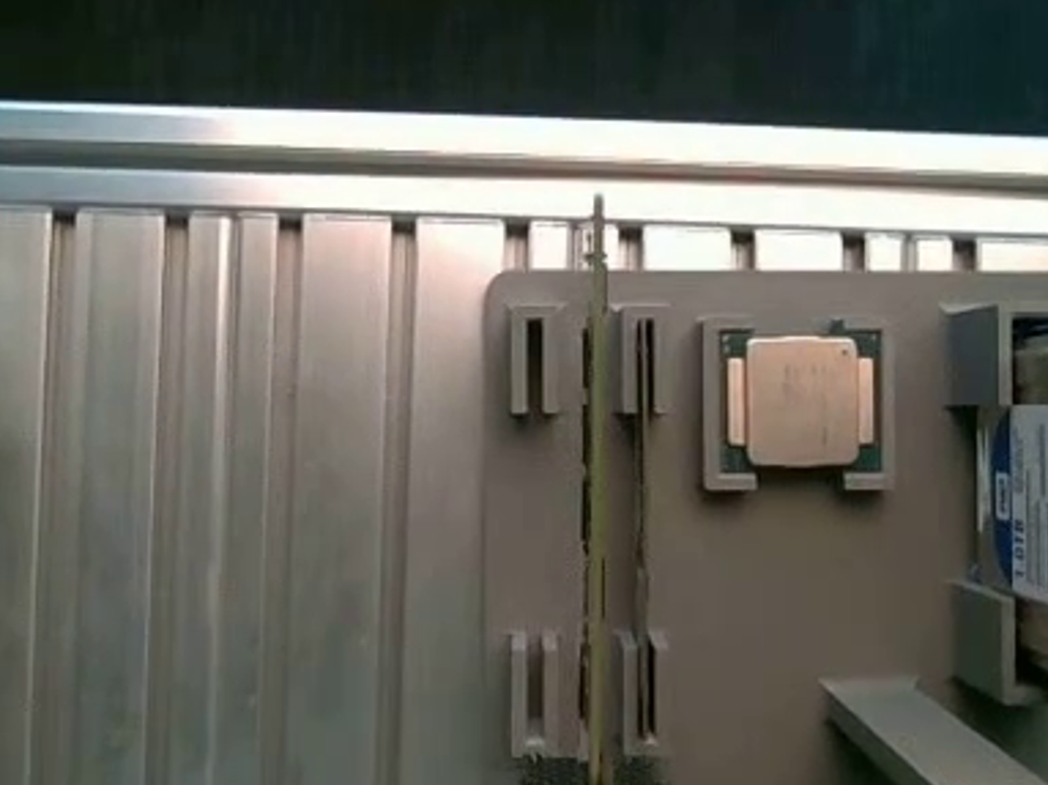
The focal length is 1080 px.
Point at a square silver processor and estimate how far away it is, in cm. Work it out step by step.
Location: (803, 381)
Opposite edges: (800, 337), (800, 466)
Apparent span = 466 − 337 = 129 px
Physical span ≈ 4.3 cm
Distance from the camera = focal length × physical span ÷ apparent span = 1080 × 4.3 ÷ 129 = 36.0 cm
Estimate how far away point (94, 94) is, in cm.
121.8
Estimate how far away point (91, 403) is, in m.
0.374
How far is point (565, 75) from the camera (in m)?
1.248
